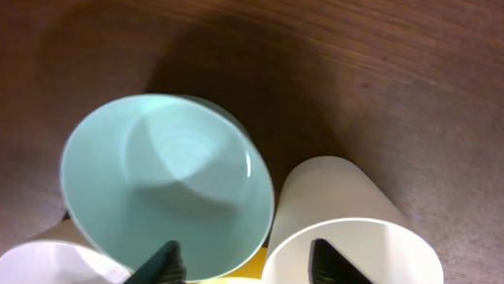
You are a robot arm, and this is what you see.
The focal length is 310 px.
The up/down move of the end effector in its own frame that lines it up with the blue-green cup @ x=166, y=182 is 0.050 m down.
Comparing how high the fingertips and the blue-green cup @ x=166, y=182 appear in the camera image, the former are lower.
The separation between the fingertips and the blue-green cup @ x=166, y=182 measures 0.142 m.
